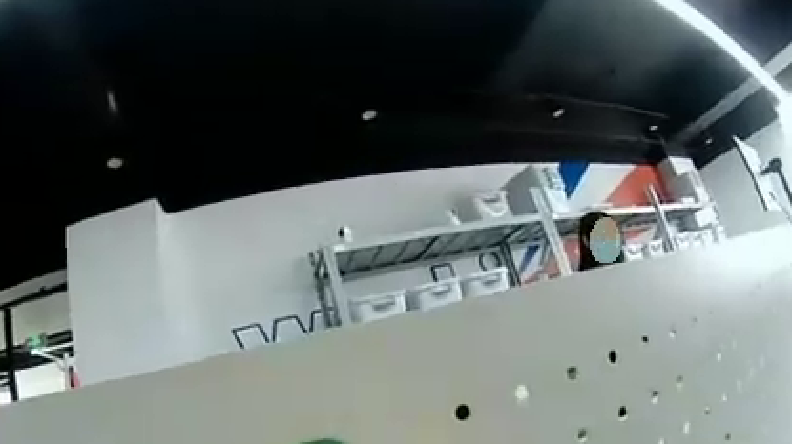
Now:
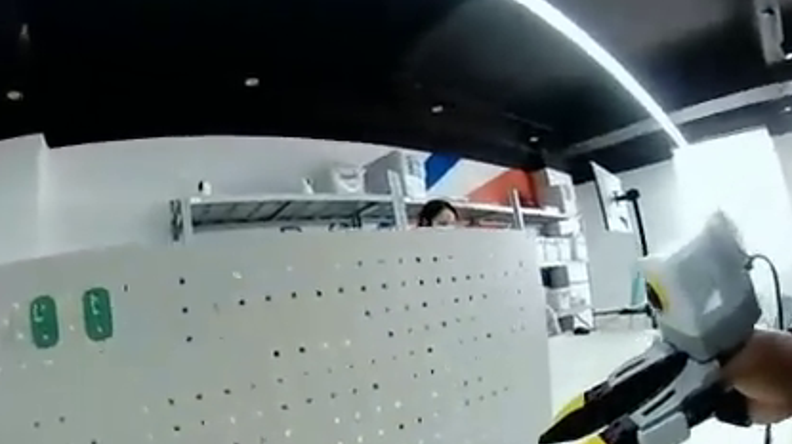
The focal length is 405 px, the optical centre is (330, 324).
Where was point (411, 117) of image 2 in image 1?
[533, 126]
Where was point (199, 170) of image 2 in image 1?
[336, 215]
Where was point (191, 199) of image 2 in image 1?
[334, 247]
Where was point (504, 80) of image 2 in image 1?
[613, 68]
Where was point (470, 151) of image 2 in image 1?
[595, 154]
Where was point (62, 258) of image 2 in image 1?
[196, 376]
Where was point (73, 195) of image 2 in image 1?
[201, 259]
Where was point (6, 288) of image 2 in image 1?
out of view
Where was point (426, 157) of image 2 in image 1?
[557, 167]
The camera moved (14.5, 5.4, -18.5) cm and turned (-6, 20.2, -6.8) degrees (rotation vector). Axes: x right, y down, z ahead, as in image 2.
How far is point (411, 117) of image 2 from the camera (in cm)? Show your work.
In image 1: (533, 126)
Lens distortion: too large to triangulate
Depth by eye ≈ 319.4 cm
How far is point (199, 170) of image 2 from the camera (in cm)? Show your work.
In image 1: (336, 215)
Lens distortion: too large to triangulate
Depth by eye ≈ 280.6 cm
